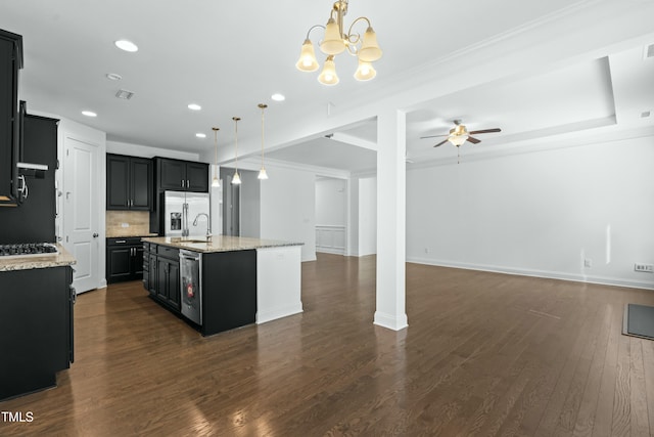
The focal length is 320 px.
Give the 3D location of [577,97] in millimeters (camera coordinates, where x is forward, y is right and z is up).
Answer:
(4133, 3228, 1552)

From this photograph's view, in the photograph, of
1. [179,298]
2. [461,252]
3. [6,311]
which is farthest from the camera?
[461,252]

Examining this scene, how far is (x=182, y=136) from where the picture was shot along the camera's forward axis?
591cm

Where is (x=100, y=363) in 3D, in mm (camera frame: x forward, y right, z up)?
(2617, -1844, -1182)

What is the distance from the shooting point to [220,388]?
87.7 inches

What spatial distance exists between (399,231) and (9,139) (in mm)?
3292

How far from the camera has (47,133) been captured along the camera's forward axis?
10.5 feet

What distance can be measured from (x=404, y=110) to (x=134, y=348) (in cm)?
355

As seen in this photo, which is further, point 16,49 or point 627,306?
point 627,306

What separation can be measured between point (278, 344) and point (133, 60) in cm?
305

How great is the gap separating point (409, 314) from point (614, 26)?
10.5ft

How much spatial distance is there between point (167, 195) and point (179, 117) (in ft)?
6.59

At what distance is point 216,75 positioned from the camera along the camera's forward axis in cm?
342

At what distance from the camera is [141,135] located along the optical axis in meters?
5.82

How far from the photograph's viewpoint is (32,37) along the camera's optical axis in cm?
267

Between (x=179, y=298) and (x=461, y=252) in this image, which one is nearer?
(x=179, y=298)

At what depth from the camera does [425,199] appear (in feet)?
26.8

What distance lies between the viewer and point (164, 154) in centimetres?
698

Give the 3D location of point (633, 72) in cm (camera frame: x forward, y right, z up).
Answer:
(325, 310, 148)

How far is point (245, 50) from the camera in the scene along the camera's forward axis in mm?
2916

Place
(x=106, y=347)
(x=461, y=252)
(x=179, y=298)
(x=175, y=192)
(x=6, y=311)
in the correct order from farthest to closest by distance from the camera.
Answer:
(x=461, y=252) → (x=175, y=192) → (x=179, y=298) → (x=106, y=347) → (x=6, y=311)

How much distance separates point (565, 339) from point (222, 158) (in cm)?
631

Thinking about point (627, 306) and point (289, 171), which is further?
point (289, 171)
